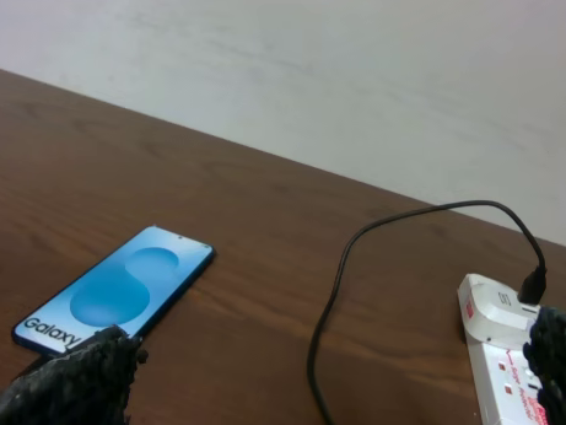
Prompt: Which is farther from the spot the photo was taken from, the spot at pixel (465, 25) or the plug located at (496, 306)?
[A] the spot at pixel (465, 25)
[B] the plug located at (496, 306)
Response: [A]

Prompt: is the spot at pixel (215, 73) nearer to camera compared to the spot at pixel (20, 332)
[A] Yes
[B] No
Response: [B]

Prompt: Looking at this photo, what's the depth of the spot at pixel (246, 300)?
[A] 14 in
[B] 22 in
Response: [A]

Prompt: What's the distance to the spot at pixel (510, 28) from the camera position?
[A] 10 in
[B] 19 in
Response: [B]

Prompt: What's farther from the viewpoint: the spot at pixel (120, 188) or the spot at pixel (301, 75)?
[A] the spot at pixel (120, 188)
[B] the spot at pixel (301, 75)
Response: [B]

